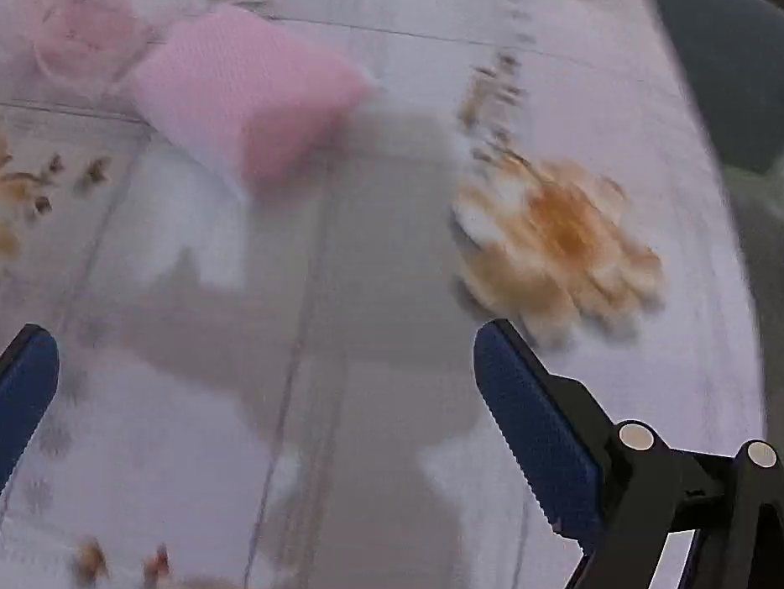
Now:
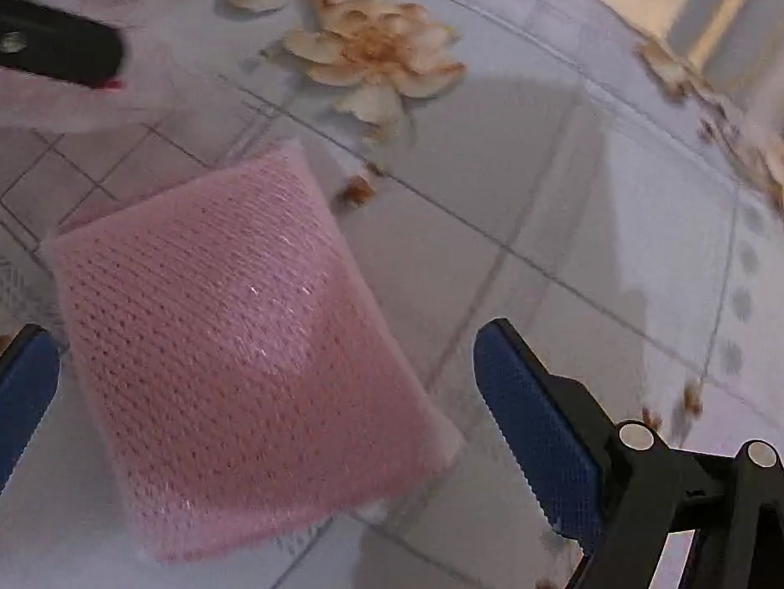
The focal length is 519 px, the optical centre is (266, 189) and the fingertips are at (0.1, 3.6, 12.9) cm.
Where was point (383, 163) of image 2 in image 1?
[273, 14]
